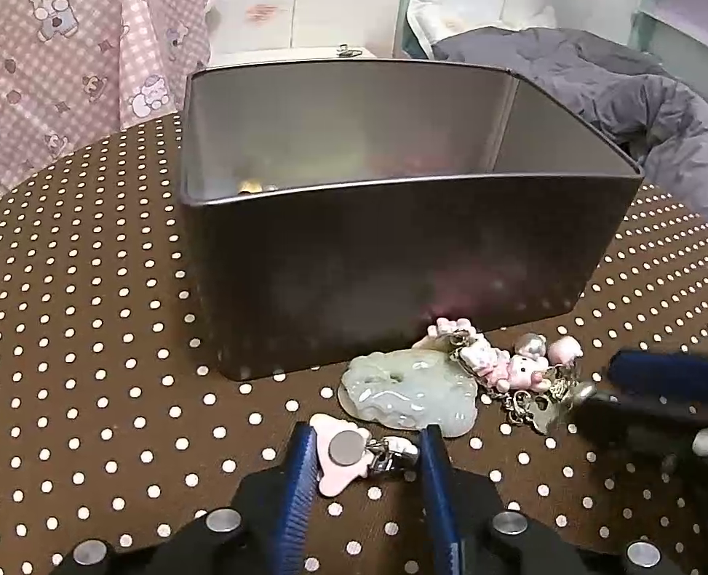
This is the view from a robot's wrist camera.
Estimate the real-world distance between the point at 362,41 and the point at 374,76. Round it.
About 60 inches
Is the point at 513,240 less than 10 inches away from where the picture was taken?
Yes
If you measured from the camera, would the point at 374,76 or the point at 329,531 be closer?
The point at 329,531
